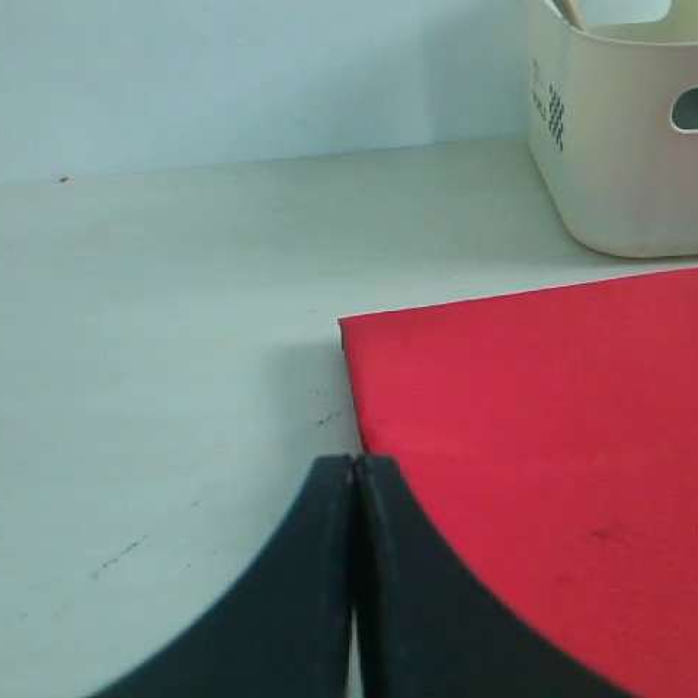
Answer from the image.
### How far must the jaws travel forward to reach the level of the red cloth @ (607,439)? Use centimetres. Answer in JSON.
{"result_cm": 19.7}

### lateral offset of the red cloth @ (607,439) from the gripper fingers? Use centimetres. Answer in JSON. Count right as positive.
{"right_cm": 12.0}

